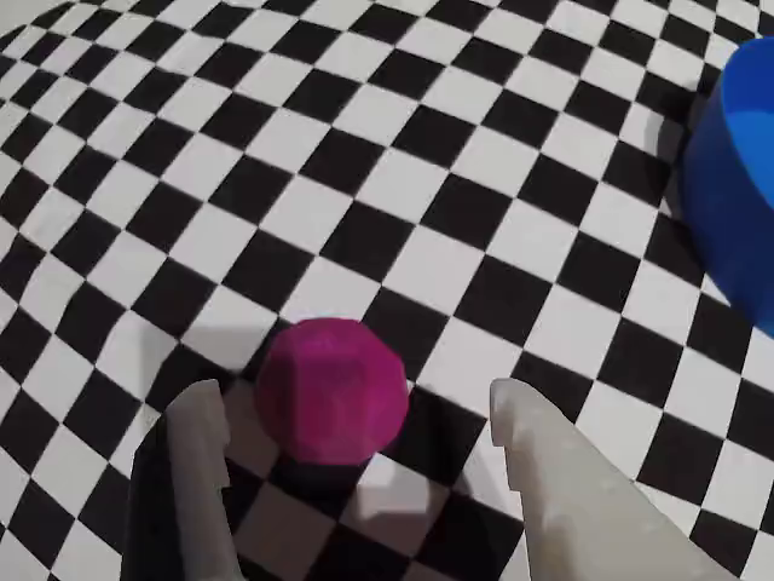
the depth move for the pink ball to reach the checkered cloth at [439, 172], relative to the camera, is farther
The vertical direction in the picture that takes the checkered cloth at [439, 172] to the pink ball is down.
